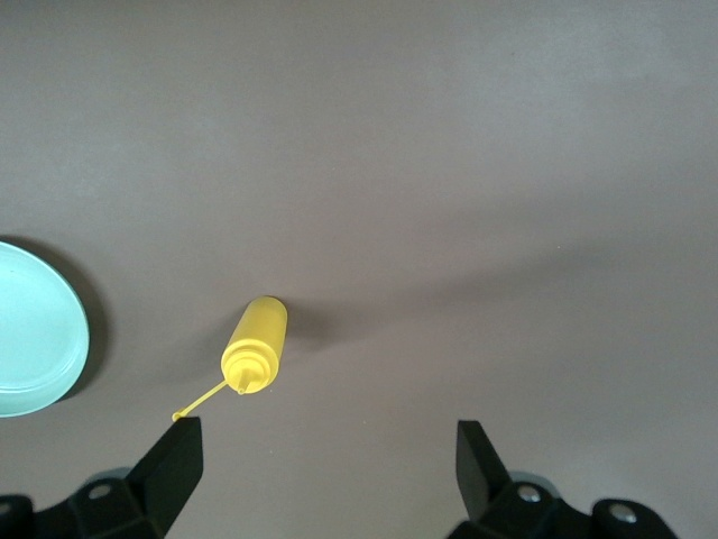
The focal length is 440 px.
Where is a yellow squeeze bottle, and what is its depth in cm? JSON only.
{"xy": [252, 353], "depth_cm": 35.4}
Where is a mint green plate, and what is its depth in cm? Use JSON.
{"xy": [43, 320], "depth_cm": 47.1}
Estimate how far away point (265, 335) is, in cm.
38.5
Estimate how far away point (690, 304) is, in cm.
53.6
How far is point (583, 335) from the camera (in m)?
0.533
